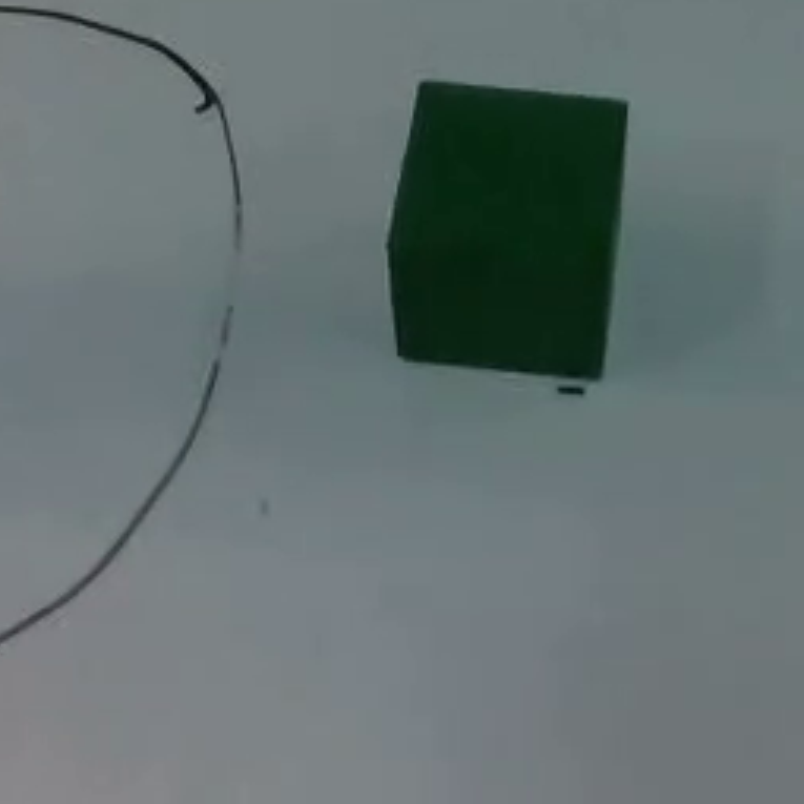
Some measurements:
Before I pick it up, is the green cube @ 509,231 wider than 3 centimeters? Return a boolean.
True
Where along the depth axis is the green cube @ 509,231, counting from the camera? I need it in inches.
16.5 inches, roughly.
